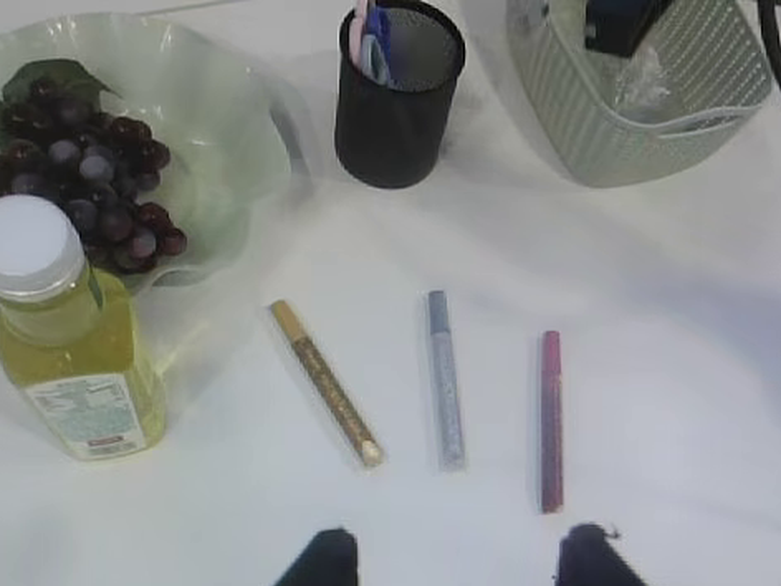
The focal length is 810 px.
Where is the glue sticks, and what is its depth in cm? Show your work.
Location: (444, 399)
Edge pixels: (434, 292), (454, 468)
Size in the image = √((454 − 434)² + (468 − 292)²) = 177 px
Actual size ≈ 12.7 cm
Distance = focal length × actual size / size in the image = 810 × 12.7 / 177 = 58.1 cm
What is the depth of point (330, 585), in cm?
9.9
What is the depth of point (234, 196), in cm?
57.8
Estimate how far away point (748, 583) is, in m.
0.535
